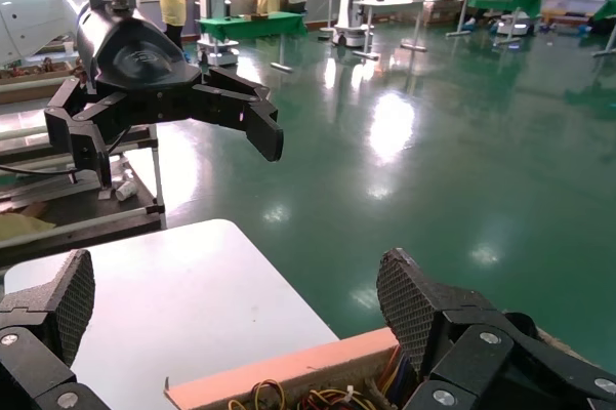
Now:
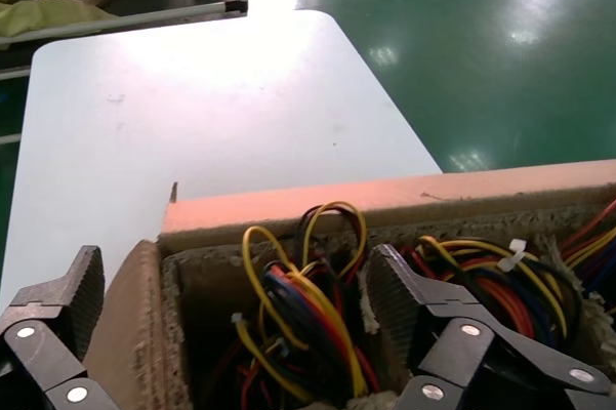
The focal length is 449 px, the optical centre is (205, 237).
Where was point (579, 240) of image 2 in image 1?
[384, 377]
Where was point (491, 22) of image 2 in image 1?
[349, 192]
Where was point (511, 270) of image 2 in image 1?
[350, 401]
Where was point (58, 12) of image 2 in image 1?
[4, 227]
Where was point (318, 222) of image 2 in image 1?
[260, 392]
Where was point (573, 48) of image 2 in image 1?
[410, 206]
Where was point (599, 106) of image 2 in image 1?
[440, 247]
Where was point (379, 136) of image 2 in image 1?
[284, 310]
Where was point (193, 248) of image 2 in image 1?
out of view
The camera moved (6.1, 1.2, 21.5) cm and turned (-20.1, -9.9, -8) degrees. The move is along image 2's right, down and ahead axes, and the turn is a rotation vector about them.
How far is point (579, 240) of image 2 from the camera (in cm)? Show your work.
Match in image 1: (384, 377)
Lens distortion: small
Corrected for the turn = (384, 377) rotated by (20.1, 9.9, 8) degrees = (457, 249)
Parallax in x = 457 − 579 = -122 px
Pixels from centre = 457 − 205 = 252 px
Depth = (focal length × move right − pixels from centre × move ahead) / parallax = (449 × 6.1 − 252 × 21.5) / (-122) = (2738.9 − 5418) / (-122) = -2679.1 / (-122) = 22.0 cm
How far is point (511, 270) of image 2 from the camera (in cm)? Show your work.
Match in image 1: (350, 401)
Lens distortion: small
Corrected for the turn = (350, 401) rotated by (20.1, 9.9, 8) degrees = (414, 266)
Parallax in x = 414 − 511 = -97 px
Pixels from centre = 414 − 205 = 209 px
Depth = (focal length × move right − pixels from centre × move ahead) / parallax = (449 × 6.1 − 209 × 21.5) / (-97) = (2738.9 − 4493.5) / (-97) = -1754.6 / (-97) = 18.1 cm
